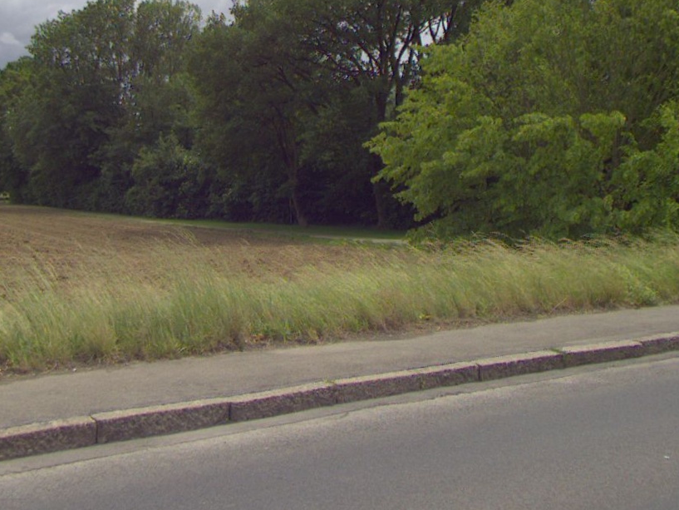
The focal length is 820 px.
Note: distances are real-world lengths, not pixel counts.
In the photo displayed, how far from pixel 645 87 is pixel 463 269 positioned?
16.9 meters

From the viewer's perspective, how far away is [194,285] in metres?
8.37

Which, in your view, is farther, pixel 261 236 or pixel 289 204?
pixel 289 204

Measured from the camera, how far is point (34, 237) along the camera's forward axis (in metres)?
40.1

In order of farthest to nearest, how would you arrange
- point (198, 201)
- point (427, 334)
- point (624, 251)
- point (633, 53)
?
point (198, 201) > point (633, 53) > point (624, 251) > point (427, 334)

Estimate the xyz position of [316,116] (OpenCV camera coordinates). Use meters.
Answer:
(-1.30, -7.07, 43.87)

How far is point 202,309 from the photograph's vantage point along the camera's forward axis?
8031 millimetres

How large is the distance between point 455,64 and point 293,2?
24.8 m

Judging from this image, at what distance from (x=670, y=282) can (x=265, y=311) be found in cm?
690

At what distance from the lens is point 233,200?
209 ft

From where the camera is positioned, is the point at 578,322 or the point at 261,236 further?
the point at 261,236

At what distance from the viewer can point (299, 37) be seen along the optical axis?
4982cm

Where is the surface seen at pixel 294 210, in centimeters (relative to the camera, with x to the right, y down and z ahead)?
(-308, -284, 5463)

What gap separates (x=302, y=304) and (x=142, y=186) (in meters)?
63.3

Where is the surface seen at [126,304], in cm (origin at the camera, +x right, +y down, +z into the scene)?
(-205, 47, 776)

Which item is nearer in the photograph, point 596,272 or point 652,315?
point 652,315

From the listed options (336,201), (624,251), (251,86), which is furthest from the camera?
(336,201)

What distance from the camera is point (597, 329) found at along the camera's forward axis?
9.11 meters

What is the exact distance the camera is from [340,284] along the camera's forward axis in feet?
31.0

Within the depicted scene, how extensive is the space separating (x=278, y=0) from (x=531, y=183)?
31.2m

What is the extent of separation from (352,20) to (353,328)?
4985 centimetres

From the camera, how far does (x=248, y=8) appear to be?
49061mm

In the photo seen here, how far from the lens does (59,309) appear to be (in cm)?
737
